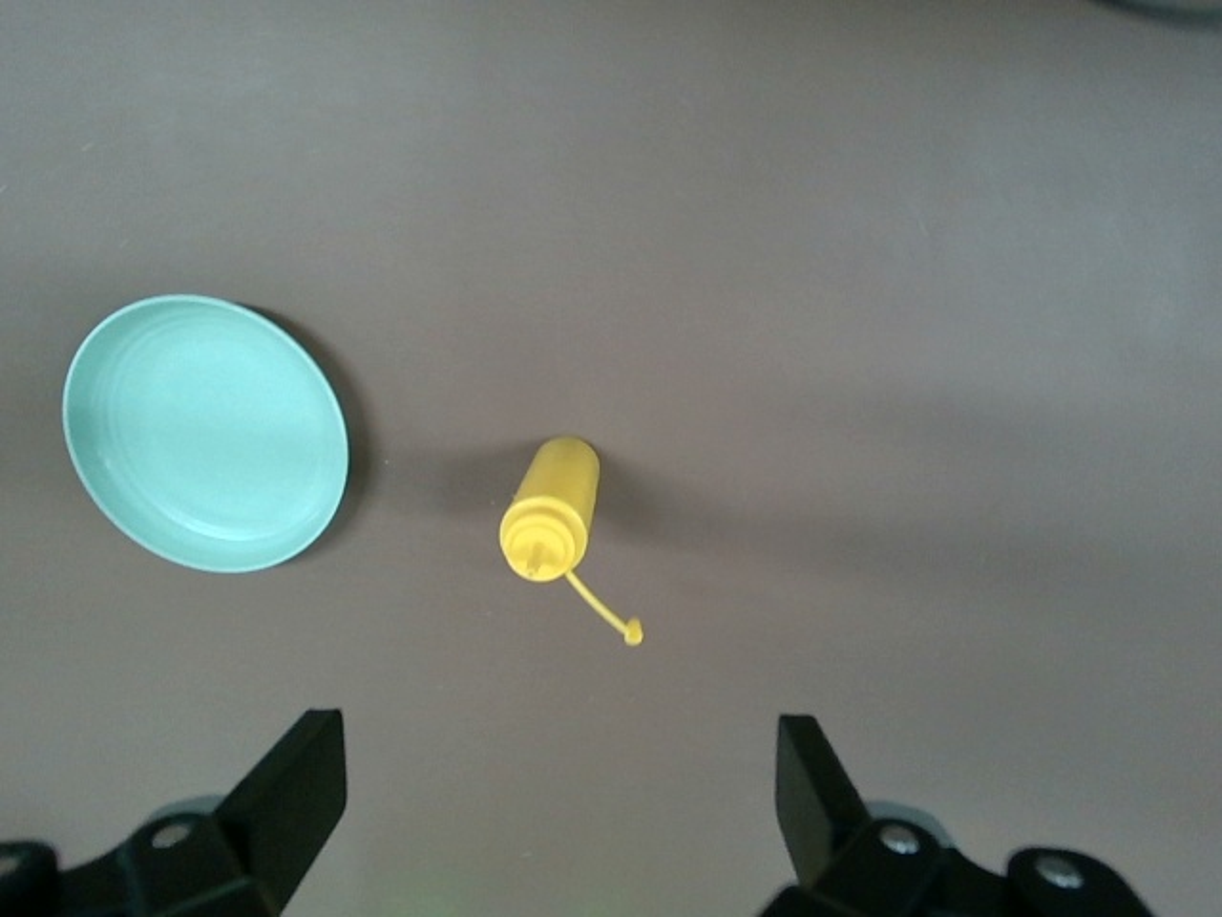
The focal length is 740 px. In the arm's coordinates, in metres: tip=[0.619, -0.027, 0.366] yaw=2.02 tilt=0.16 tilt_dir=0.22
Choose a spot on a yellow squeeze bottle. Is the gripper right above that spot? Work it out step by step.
Yellow squeeze bottle: at (545, 526)
Going straight down, the gripper lands at: (613, 405)
Error right in the picture ~ -0.033 m
Error up in the picture ~ -0.035 m
Picture right, in the arm's axes = (cos(yaw), sin(yaw)) = (cos(2.02), sin(2.02)) = (-0.434, 0.901)
Picture up, in the arm's axes = (-sin(yaw), cos(yaw)) = (-0.901, -0.434)
Move = error right * picture right + error up * picture up = -0.033 * (-0.434, 0.901) + (-0.035) * (-0.901, -0.434) = (0.046, -0.015) m
Goal = tip + move = (0.619, -0.027) + (0.046, -0.015) = (0.665, -0.042) m
Distance to move = sqrt(0.046**2 + (-0.015)**2) = 0.048 m
Lined up (within 0.02 m)? 0.048 >= 0.02, so no
